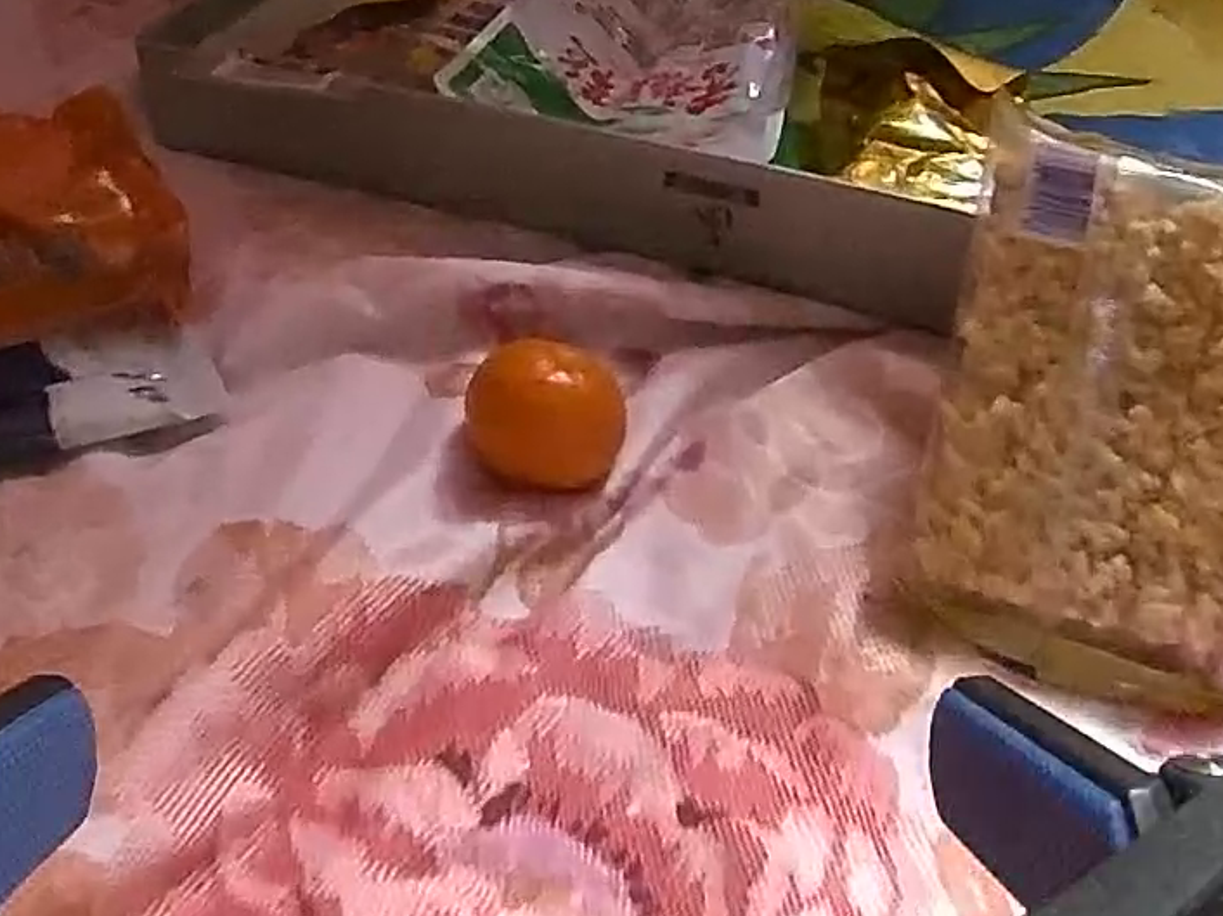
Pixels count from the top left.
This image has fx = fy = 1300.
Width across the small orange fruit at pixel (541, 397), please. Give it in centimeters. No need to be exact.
3 cm wide.
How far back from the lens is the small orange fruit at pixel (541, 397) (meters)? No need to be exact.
It's about 0.26 m away.
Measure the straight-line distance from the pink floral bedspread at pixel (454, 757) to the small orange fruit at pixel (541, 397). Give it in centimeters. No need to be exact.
My estimate is 8 cm.
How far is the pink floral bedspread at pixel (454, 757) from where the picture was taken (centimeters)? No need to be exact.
Roughly 22 cm from the viewpoint.
